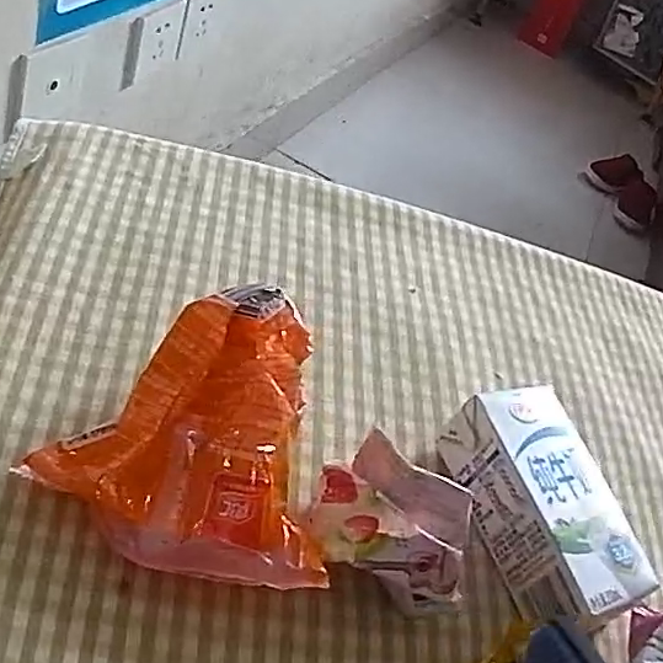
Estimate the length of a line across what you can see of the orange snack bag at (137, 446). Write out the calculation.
Physical size ≈ 10.0 cm
Opposite edges: (30, 454), (295, 435)
Size in pixels = √((295 - 30)² + (454 - 435)²) = 266 px
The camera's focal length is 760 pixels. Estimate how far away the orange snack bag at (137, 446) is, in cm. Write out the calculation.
Depth = focal length · physical size / size in pixels = 760 · 10.0 / 266 = 28.6 cm
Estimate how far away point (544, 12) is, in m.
1.98
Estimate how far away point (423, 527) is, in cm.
28.1
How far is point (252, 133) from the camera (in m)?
1.16
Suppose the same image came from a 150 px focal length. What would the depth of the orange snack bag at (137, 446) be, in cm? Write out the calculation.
Depth = focal length · physical size / size in pixels = 150 · 10.0 / 266 = 5.6 cm
